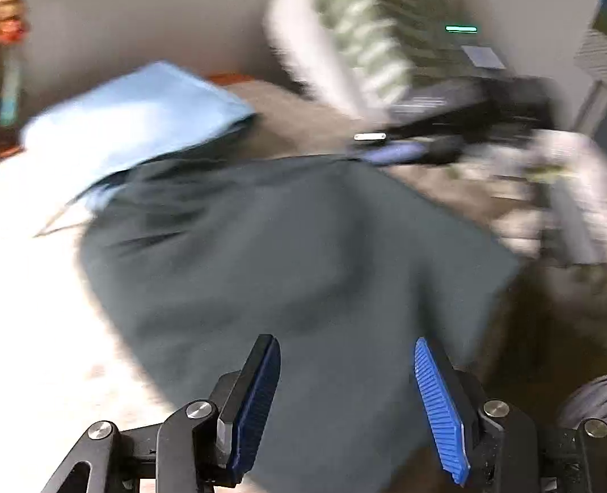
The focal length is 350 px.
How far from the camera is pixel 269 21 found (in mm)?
595

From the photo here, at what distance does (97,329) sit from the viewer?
20.6 cm

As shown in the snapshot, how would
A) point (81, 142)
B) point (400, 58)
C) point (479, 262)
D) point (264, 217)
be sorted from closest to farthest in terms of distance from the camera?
point (479, 262) → point (264, 217) → point (81, 142) → point (400, 58)

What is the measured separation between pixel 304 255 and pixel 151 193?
13.7cm

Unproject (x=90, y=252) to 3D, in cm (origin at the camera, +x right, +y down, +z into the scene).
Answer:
(-15.9, 0.4, 22.5)

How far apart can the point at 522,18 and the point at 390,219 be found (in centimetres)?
133.8

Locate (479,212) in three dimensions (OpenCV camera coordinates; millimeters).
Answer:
(238, -48, 433)

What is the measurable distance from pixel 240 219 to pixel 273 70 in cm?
60.7

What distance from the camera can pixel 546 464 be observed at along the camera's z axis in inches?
2.08

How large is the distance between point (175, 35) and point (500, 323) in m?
0.66

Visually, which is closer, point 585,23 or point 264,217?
point 264,217

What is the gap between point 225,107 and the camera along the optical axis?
0.39 m

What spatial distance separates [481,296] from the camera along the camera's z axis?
7.98 inches

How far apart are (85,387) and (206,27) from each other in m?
0.62

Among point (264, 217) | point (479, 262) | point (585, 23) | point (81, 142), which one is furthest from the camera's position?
point (585, 23)

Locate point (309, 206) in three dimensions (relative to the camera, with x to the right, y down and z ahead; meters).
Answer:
(0.004, -0.031, 0.266)

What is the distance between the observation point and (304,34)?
56.3 cm

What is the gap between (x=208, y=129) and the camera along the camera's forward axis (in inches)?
14.30

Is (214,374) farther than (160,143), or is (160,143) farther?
(160,143)

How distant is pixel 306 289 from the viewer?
22.1 centimetres

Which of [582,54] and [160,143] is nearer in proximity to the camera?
[160,143]

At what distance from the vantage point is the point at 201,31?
1.803 feet

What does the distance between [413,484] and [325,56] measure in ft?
2.10
